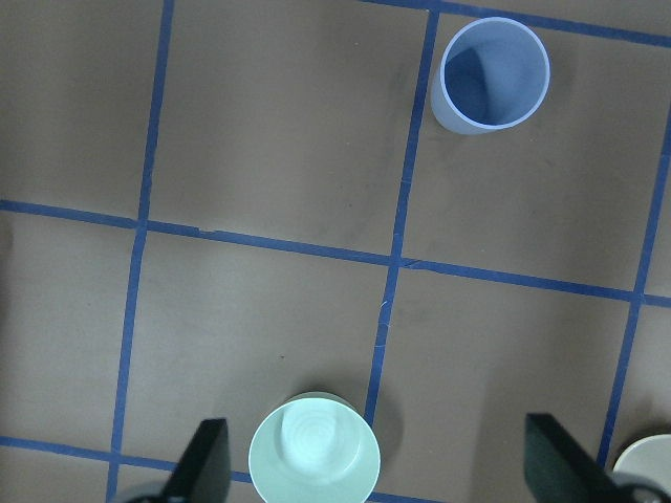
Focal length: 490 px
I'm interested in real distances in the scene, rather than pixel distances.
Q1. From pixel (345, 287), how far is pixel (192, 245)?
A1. roughly 6.0 in

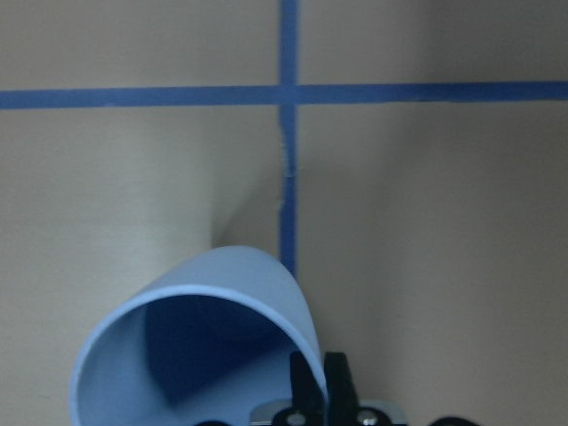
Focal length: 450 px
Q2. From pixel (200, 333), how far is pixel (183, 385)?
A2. roughly 1.6 in

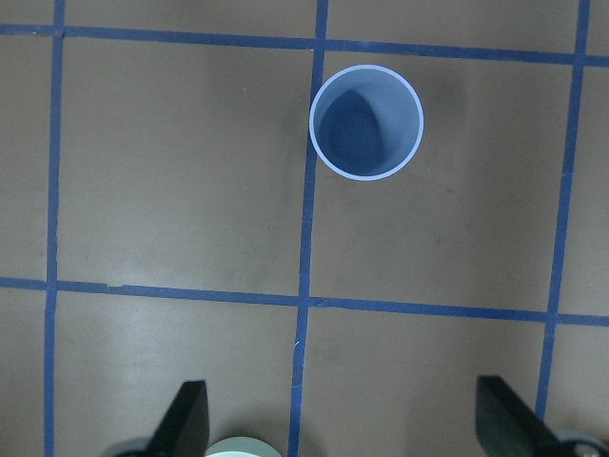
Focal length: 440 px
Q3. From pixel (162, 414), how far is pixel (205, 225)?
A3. roughly 7.7 in

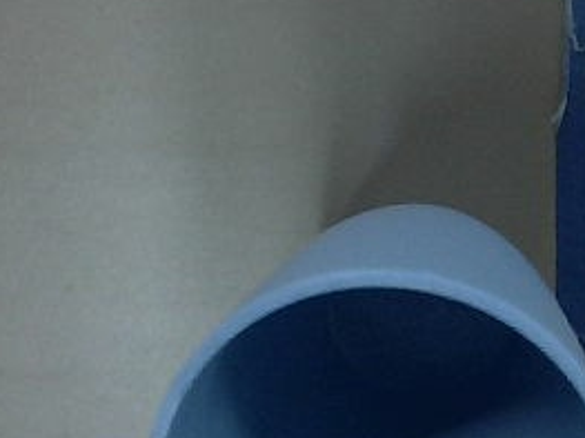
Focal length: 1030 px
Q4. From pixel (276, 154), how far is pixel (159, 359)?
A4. roughly 2.5 in

